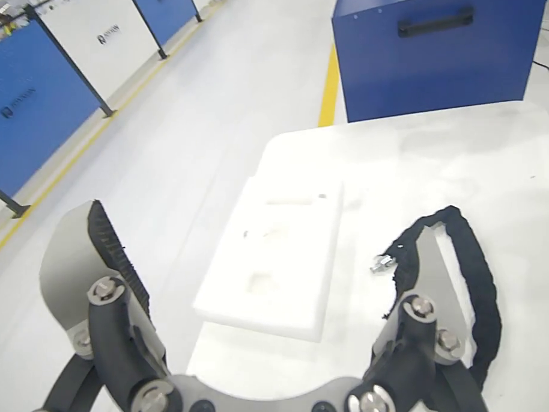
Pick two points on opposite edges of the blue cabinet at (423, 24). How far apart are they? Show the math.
True size ≈ 40.3 cm
Endpoints: (334, 36), (543, 8)
Size in pixels = sqrt((543 - 334)^2 + (36 - 8)^2) = 211 px
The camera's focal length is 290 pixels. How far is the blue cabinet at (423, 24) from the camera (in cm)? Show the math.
Depth = focal length * true size / size in pixels = 290 * 40.3 / 211 = 55.4 cm
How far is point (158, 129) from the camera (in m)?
2.557
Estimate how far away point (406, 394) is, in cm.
6.5
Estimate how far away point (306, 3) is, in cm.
358.8
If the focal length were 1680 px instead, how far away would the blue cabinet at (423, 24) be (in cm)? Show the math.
Depth = focal length * true size / size in pixels = 1680 * 40.3 / 211 = 320.9 cm
